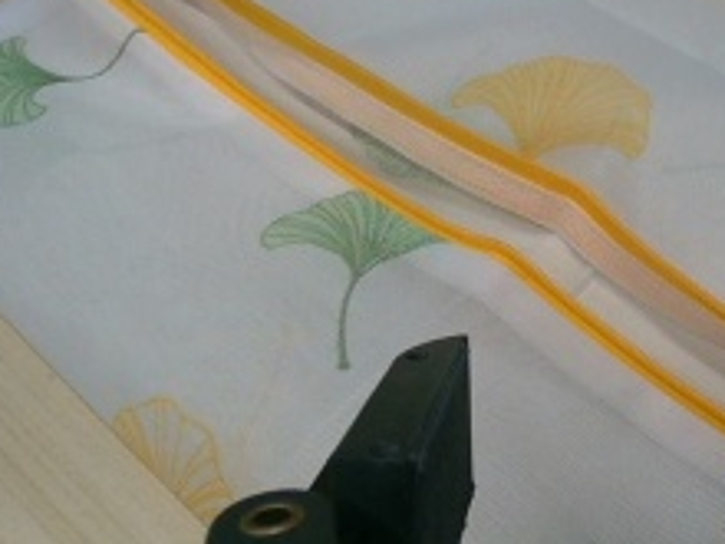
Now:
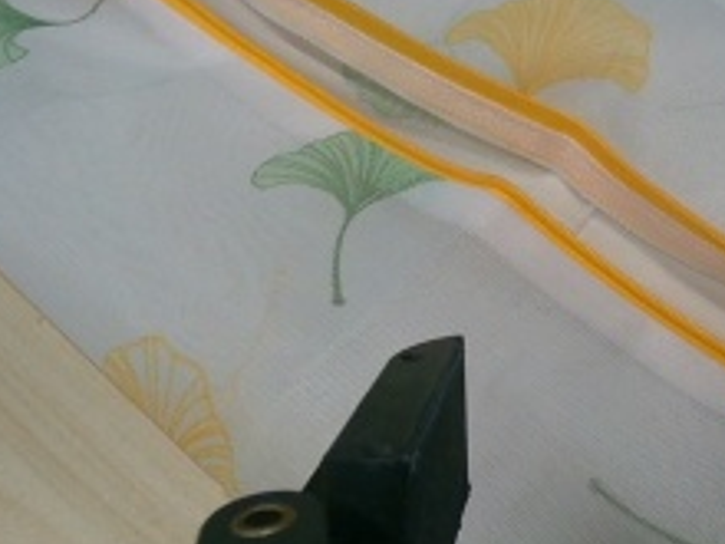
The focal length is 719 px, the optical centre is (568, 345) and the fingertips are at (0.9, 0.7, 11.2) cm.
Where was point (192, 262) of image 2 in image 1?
[202, 322]
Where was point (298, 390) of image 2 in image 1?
[303, 455]
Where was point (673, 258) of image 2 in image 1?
[671, 322]
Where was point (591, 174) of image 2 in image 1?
[590, 236]
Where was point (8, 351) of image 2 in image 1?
[20, 408]
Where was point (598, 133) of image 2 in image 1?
[597, 196]
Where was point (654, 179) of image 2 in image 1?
[651, 242]
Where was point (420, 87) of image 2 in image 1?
[425, 148]
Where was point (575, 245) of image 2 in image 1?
[574, 308]
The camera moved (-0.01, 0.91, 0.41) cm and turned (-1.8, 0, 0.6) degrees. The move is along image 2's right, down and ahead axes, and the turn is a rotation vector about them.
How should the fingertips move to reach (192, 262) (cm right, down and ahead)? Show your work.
Same point in image 1: (202, 322)
Lens distortion: small
With the camera's turn undone = (202, 322) rotated by (1.8, 0, -0.6) degrees = (201, 303)
Disparity in y = 303 - 262 = 41 px
Pixels from centre = 303 - 345 = -42 px
Depth = (focal length · move down - pixels from centre · move ahead) / disparity = (719 · 0.91 - (-42) · 0.41) / 41 = (654.29 - (-17.22)) / 41 = 671.51 / 41 = 16.4 cm
Right of the camera = (x - centre x) · depth / focal length = (192 - 568) · 16.4 / 719 = -8.6 cm
Down from the camera = (y - centre y) · depth / focal length = (262 - 345) · 16.4 / 719 = -1.9 cm
Offset = (right, down, depth) - fingertips = (-8.6, -1.9, 16.4) - (0.9, 0.7, 11.2) = (-9.5, -2.6, 5.2) cm
Would the fingertips close on that exact spot? no
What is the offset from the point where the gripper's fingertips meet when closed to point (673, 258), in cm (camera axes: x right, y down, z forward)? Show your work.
Same point in image 1: (671, 322)
Lens distortion: small
With the camera's turn undone = (671, 322) rotated by (1.8, 0, -0.6) degrees = (671, 298)
Disparity in y = 298 - 258 = 40 px
Pixels from centre = 298 - 345 = -47 px
Depth = (focal length · move down - pixels from centre · move ahead) / disparity = (719 · 0.91 - (-47) · 0.41) / 40 = (654.29 - (-19.27)) / 40 = 673.56 / 40 = 16.8 cm
Right of the camera = (x - centre x) · depth / focal length = (673 - 568) · 16.8 / 719 = 2.5 cm
Down from the camera = (y - centre y) · depth / focal length = (258 - 345) · 16.8 / 719 = -2.0 cm
Offset = (right, down, depth) - fingertips = (2.5, -2.0, 16.8) - (0.9, 0.7, 11.2) = (1.6, -2.7, 5.6) cm
Would the fingertips close on that exact spot? no
